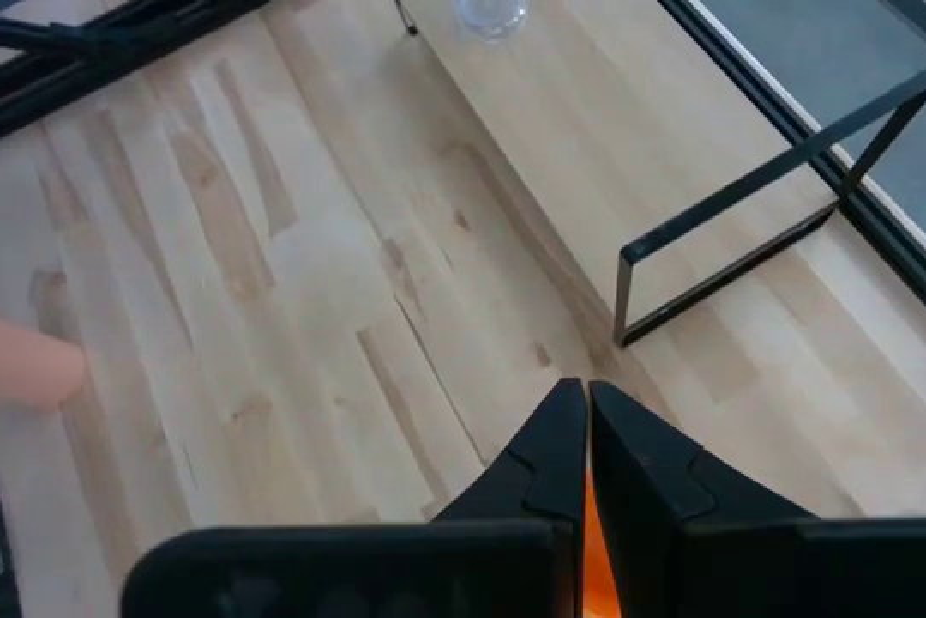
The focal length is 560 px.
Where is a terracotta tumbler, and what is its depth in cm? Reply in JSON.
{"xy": [42, 363], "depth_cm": 45.3}
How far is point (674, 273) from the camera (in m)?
0.417
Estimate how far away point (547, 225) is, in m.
0.491
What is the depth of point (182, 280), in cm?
50.9
